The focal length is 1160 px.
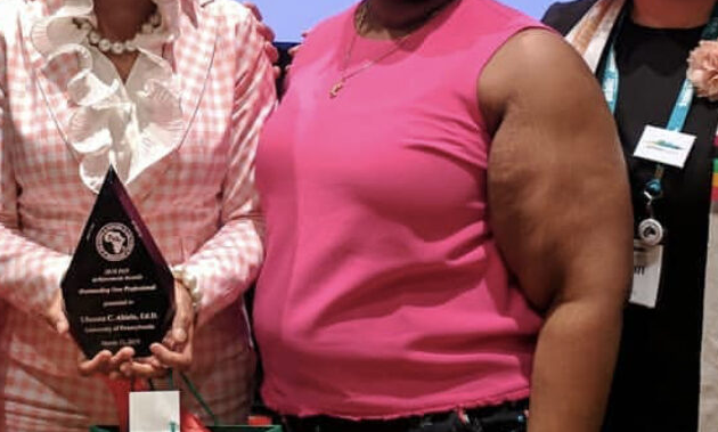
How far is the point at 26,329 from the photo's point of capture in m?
1.77

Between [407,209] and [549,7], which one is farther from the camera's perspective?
[549,7]

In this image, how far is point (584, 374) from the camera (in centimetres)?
159

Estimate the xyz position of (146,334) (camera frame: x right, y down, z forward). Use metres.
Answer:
(-0.29, 0.16, 1.56)

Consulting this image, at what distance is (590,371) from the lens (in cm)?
160

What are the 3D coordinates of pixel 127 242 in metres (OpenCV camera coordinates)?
(-0.30, 0.03, 1.50)

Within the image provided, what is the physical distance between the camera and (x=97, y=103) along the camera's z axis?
5.64ft

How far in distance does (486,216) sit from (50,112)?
0.66 meters

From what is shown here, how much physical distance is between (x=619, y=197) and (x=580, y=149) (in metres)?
0.09

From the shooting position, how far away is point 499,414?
162cm

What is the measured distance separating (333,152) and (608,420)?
24.4 inches

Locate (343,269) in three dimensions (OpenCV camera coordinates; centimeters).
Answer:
(-2, 7, 160)

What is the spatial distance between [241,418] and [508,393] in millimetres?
462

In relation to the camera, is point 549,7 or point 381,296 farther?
point 549,7

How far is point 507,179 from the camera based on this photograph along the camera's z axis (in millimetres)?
1568

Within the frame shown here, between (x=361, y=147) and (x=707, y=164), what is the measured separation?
1.77ft

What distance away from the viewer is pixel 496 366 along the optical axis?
5.31 feet

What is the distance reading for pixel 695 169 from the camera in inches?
69.3

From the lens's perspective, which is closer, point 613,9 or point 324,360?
point 324,360

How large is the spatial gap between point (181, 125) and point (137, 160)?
9cm

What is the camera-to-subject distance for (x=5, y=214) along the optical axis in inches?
69.4
